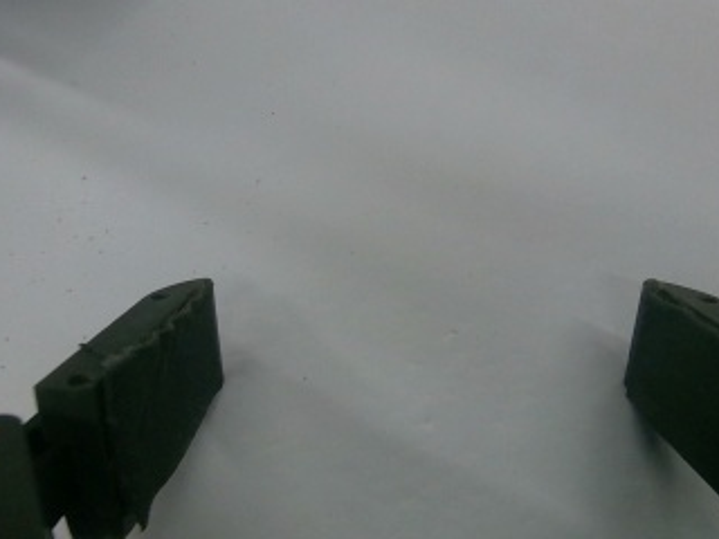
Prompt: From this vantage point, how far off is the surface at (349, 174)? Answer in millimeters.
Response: The surface at (349, 174) sits about 134 millimeters away.

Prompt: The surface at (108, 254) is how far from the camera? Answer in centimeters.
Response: About 12.7 centimeters from the camera.

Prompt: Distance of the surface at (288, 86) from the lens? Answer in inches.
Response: About 5.8 inches.

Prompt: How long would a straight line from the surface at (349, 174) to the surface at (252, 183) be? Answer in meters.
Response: ~0.026 meters

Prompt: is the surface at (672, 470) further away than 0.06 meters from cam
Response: Yes

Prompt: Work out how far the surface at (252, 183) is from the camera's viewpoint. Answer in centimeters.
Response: Somewhere near 13.4 centimeters.

